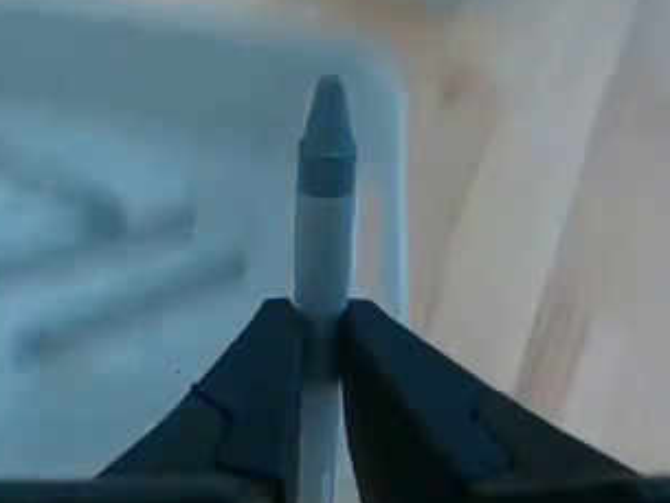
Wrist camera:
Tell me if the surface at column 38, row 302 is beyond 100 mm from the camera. yes
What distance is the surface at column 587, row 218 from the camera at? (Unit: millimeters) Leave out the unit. 335
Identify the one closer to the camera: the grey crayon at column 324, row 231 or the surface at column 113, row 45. grey crayon at column 324, row 231
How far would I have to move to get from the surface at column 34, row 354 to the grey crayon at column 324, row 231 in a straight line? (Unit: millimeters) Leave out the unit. 181
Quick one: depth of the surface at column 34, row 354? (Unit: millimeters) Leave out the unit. 240
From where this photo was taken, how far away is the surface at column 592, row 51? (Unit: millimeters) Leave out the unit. 354
